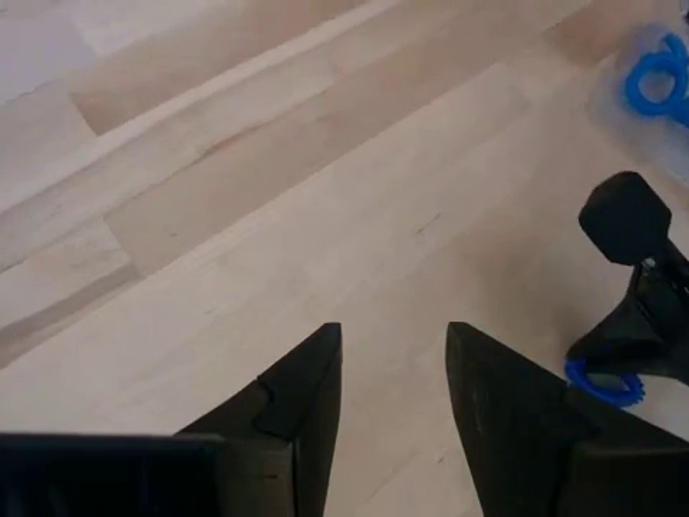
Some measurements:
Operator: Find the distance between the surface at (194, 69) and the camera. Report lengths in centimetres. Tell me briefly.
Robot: That's 31.4 cm.
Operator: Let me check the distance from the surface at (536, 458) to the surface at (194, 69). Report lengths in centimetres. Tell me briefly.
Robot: Best guess: 32.2 cm.
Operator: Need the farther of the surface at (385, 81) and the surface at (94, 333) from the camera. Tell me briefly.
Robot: The surface at (385, 81) is farther.
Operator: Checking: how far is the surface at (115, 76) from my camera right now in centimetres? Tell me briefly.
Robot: That's 30.0 cm.
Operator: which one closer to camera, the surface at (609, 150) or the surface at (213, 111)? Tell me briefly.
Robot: Closer: the surface at (213, 111)
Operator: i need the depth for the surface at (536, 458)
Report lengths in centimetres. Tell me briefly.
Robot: Estimated at 6.4 cm.
